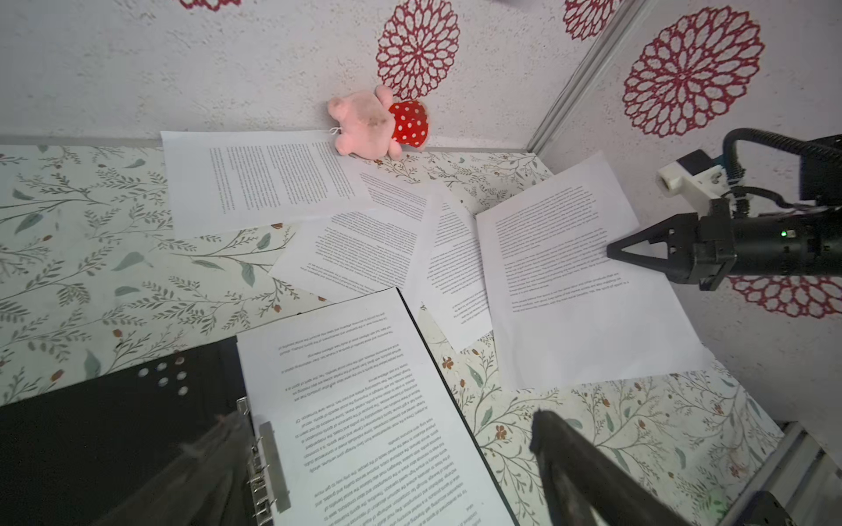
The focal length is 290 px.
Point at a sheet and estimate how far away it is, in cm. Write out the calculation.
Position in the image: (589, 316)
Endpoints: (517, 194), (612, 379)
Apparent span = sqrt((612 - 517)^2 + (379 - 194)^2) = 208 px
Real span ≈ 29.2 cm
Distance = focal length * real span / apparent span = 290 * 29.2 / 208 = 40.7 cm
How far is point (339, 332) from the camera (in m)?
0.368
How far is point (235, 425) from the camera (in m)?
0.087
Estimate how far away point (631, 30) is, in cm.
65.1
